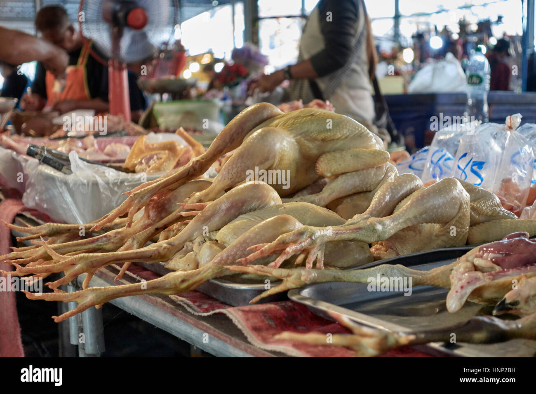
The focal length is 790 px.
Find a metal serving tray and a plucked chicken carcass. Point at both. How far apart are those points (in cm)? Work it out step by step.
Metal serving tray: pixel (254, 288), depth ≈ 85.7 cm
Plucked chicken carcass: pixel (265, 152), depth ≈ 101.6 cm
Difference across the image ≈ 15.7 cm
Depth difference = 101.6 - 85.7 = 15.9 cm
Total distance = √(difference across the image² + depth difference²) = √(15.7² + 15.9²) = 22.3 cm
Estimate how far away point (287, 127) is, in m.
1.06
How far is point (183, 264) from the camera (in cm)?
91.9
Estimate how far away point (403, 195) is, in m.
1.00
